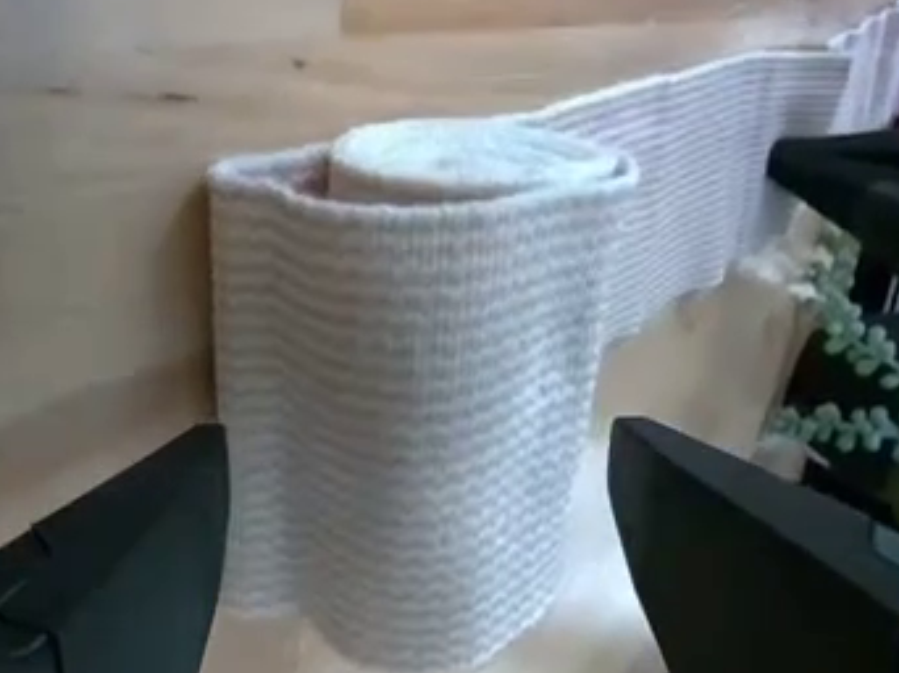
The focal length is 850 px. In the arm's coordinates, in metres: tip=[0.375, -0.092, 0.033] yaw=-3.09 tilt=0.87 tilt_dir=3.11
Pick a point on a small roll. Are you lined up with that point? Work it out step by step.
Small roll: pixel (387, 161)
Spot straight below the gripper: (341, 422)
Gap right in the image ≈ 0.023 m
Gap up in the image ≈ 0.031 m
Image right, in the arm's axes = (cos(yaw), sin(yaw)) = (cos(-3.09), sin(-3.09)) = (-0.999, -0.052)
Image up, in the arm's axes = (-sin(yaw), cos(yaw)) = (0.052, -0.999)
Move = gap right * image right + gap up * image up = 0.023 * (-0.999, -0.052) + 0.031 * (0.052, -0.999) = (-0.021, -0.032) m
Target = tip + move = (0.375, -0.092) + (-0.021, -0.032) = (0.354, -0.124) m
Length of the move = sqrt((-0.021)^2 + (-0.032)^2) = 0.038 m
Lined up (within 0.02 m)? 0.038 >= 0.02, so no
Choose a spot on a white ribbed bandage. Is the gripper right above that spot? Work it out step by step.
White ribbed bandage: pixel (429, 301)
Spot straight below the gripper: (341, 422)
Gap right in the image ≈ 0.008 m
Gap up in the image ≈ 0.018 m
Image right, in the arm's axes = (cos(yaw), sin(yaw)) = (cos(-3.09), sin(-3.09)) = (-0.999, -0.052)
Image up, in the arm's axes = (-sin(yaw), cos(yaw)) = (0.052, -0.999)
Move = gap right * image right + gap up * image up = 0.008 * (-0.999, -0.052) + 0.018 * (0.052, -0.999) = (-0.007, -0.018) m
Target = tip + move = (0.375, -0.092) + (-0.007, -0.018) = (0.368, -0.110) m
Length of the move = sqrt((-0.007)^2 + (-0.018)^2) = 0.019 m
Lined up (within 0.02 m)? 0.019 < 0.02, so yes
